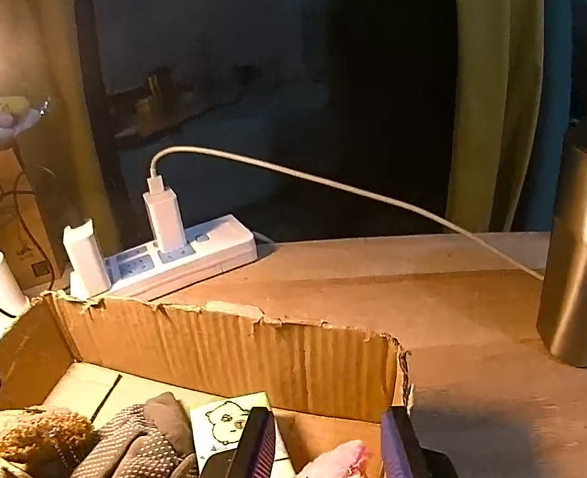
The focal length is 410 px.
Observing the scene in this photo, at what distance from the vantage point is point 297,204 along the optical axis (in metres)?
0.81

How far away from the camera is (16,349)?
0.24m

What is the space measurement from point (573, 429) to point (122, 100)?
0.71m

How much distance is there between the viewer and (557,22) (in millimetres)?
658

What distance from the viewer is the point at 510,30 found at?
0.66 metres

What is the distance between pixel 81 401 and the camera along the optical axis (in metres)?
0.26

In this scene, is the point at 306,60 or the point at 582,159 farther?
the point at 306,60

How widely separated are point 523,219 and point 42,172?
934 mm

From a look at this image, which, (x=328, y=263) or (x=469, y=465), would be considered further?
(x=328, y=263)

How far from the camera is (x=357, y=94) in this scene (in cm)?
75.9

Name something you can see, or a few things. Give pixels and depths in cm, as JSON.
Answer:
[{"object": "small cartoon packet", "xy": [227, 425], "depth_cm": 20.0}, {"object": "brown fuzzy plush", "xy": [41, 431], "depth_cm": 18.2}, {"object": "shallow cardboard box", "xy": [227, 348], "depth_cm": 23.2}]

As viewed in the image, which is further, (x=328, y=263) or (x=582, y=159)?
(x=328, y=263)

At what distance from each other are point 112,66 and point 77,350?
49.2cm

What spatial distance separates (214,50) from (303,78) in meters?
0.17

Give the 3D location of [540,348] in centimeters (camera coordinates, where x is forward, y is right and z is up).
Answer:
(25.8, 18.5, -7.6)

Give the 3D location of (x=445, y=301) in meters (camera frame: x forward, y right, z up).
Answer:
(0.322, 0.127, -0.050)

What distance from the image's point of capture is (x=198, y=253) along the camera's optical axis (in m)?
0.39

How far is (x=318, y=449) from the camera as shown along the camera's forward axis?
0.688 feet
